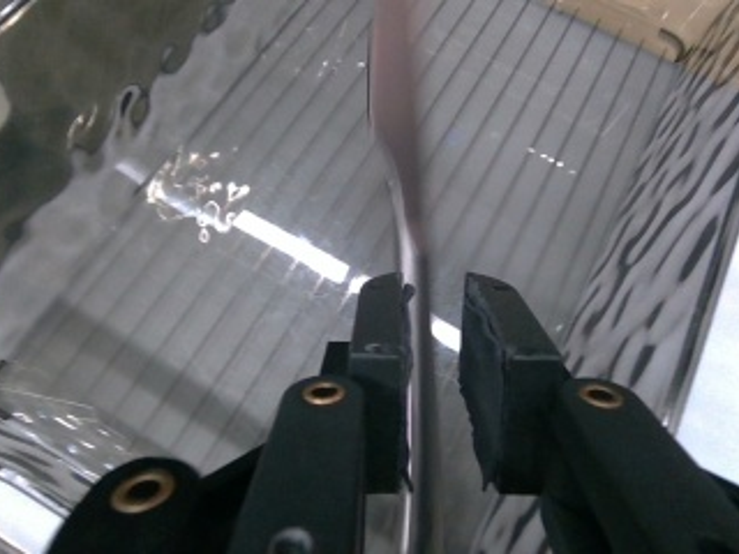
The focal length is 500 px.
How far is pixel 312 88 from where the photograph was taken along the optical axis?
0.632 feet

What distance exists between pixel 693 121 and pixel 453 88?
85mm

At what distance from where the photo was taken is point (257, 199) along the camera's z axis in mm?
176

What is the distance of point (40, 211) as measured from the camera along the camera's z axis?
0.453 feet

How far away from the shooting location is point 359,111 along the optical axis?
0.190 m

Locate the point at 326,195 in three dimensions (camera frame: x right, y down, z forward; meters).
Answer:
(-0.015, -0.029, 0.178)

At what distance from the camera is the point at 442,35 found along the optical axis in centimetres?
20.5

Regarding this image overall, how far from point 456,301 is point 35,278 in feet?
0.425

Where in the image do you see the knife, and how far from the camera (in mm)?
[402,174], 182 mm

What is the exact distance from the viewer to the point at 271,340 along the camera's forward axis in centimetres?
16.0

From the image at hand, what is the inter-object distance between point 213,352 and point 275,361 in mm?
20

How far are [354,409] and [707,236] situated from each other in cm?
8.4

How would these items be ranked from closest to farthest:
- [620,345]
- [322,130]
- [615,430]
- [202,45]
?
[615,430], [620,345], [202,45], [322,130]

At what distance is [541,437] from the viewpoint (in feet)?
0.236

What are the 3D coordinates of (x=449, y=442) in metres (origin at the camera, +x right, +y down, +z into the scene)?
(0.024, 0.050, 0.151)

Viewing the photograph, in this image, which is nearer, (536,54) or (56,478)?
(56,478)

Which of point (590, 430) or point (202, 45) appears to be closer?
point (590, 430)

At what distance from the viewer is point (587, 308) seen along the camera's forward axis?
158mm
